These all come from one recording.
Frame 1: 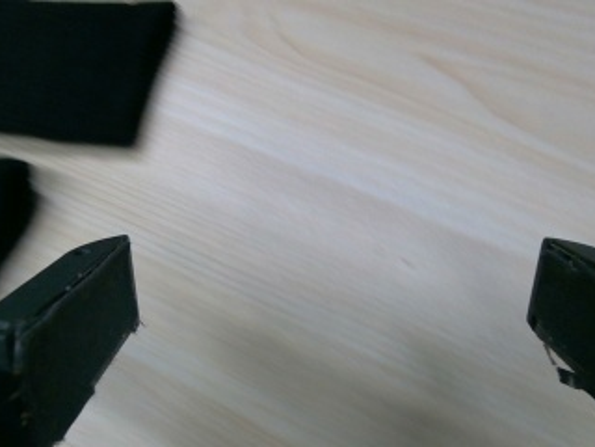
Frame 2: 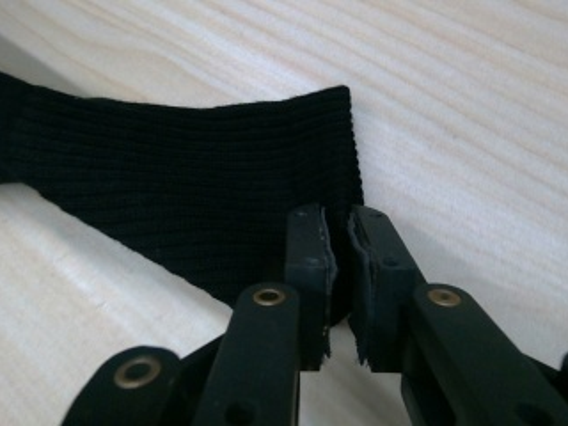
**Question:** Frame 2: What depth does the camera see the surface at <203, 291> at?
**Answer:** ~105 mm

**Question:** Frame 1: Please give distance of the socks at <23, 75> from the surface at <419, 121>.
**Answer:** ~165 mm

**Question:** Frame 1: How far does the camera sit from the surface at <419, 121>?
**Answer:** ~156 mm

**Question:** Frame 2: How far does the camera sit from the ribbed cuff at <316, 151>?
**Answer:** ~106 mm

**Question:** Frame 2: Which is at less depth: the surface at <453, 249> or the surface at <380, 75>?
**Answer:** the surface at <453, 249>

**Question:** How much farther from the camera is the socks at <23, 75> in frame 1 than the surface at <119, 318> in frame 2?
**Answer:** 47 mm

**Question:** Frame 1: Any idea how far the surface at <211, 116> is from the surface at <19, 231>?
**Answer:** ~81 mm

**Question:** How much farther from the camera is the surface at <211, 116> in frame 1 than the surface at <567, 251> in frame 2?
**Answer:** 54 mm

